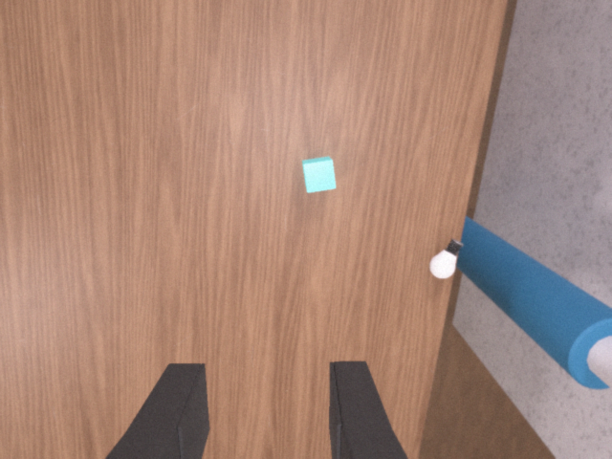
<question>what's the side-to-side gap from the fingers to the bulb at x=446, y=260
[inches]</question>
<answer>Just about 6.1 in to the right.</answer>
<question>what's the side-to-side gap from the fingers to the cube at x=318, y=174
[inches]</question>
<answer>Just about 1.1 in to the right.</answer>
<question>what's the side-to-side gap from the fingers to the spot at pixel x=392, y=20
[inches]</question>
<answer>Just about 3.7 in to the right.</answer>
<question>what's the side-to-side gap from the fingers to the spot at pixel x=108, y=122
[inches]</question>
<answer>Just about 6.5 in to the left.</answer>
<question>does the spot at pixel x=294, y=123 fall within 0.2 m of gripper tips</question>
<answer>No</answer>
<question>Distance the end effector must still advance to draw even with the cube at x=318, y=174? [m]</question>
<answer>Close to 0.294 m.</answer>
